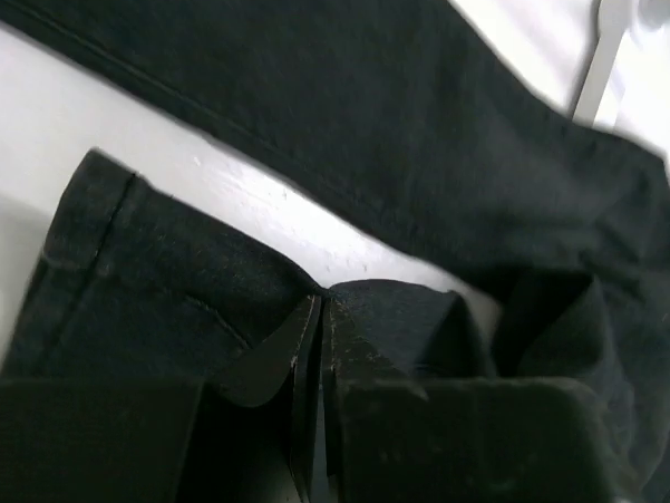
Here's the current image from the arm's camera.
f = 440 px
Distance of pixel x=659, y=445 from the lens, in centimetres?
31.8 cm
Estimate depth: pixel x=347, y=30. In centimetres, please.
25.6 cm
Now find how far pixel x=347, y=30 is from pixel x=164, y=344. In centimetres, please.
20.0 cm
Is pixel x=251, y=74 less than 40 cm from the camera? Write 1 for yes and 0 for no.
1
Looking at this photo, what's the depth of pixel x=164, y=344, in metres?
0.205 m
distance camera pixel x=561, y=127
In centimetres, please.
32.2 cm
